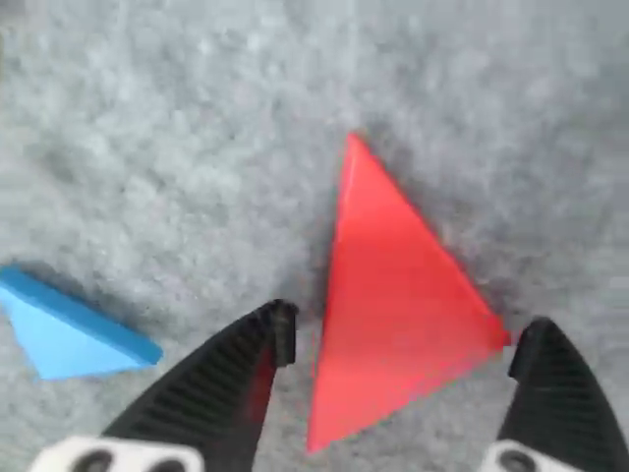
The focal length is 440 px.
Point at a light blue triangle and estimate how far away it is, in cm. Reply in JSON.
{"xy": [69, 328], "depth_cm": 12.0}
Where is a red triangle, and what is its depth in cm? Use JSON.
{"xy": [393, 286], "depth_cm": 11.1}
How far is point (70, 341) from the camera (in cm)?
12.1
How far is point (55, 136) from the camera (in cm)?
10.6
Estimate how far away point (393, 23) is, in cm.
8.9
